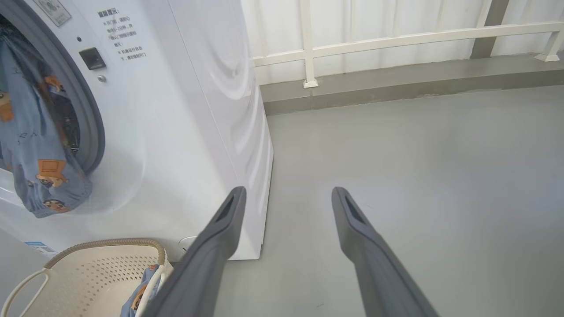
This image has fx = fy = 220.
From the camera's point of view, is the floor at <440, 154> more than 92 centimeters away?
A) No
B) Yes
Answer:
A
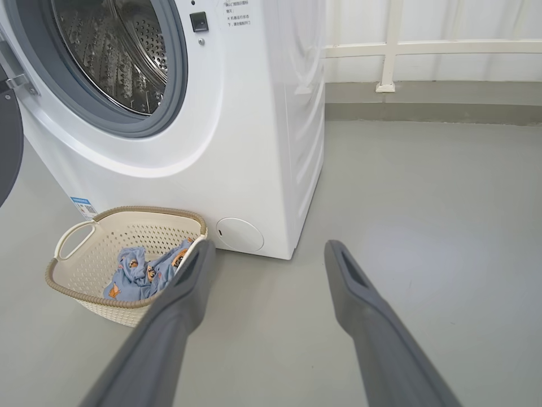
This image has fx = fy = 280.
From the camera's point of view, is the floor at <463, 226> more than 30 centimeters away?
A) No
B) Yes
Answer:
B
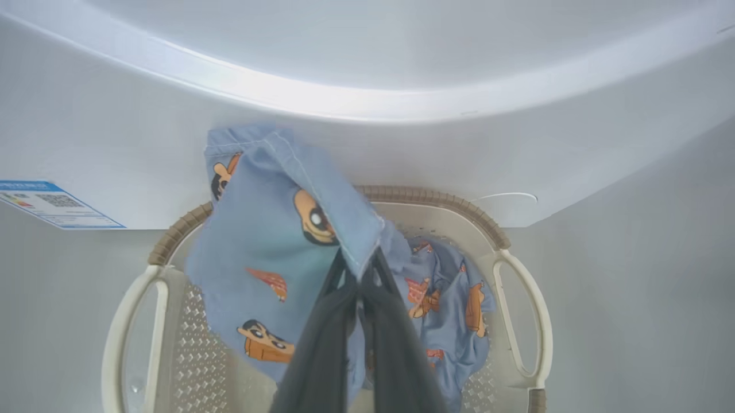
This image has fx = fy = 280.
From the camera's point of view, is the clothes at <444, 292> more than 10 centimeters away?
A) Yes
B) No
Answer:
A
